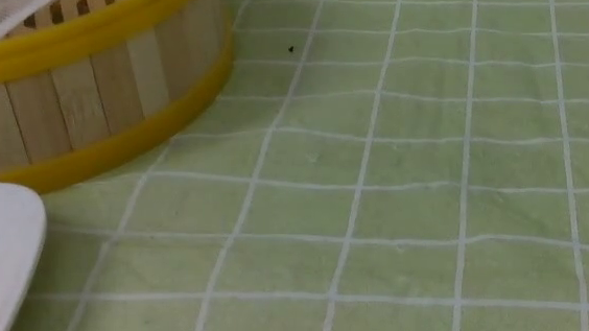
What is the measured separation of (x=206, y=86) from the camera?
1.604ft

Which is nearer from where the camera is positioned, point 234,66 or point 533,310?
point 533,310

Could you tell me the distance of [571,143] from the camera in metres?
0.431

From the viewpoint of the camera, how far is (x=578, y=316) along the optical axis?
13.13 inches

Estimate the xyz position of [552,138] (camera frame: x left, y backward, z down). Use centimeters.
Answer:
(-12.1, -43.6, -1.3)

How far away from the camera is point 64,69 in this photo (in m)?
0.422

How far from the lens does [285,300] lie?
0.360 metres

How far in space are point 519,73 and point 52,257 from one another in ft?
0.817

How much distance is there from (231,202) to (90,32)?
0.092 metres

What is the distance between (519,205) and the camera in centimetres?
39.4

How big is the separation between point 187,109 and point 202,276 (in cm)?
12.3

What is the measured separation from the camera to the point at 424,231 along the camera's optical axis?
15.18 inches

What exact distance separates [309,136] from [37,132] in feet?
0.391

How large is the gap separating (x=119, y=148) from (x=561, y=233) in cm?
20.4

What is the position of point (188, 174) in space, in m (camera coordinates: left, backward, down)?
(0.047, -0.439, 0.004)

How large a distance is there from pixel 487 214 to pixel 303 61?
0.173 meters

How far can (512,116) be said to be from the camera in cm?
45.6

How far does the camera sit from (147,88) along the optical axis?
45.6cm

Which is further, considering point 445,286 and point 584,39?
point 584,39

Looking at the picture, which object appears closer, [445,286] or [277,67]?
[445,286]

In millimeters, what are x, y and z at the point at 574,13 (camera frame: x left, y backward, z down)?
(-166, -549, -91)
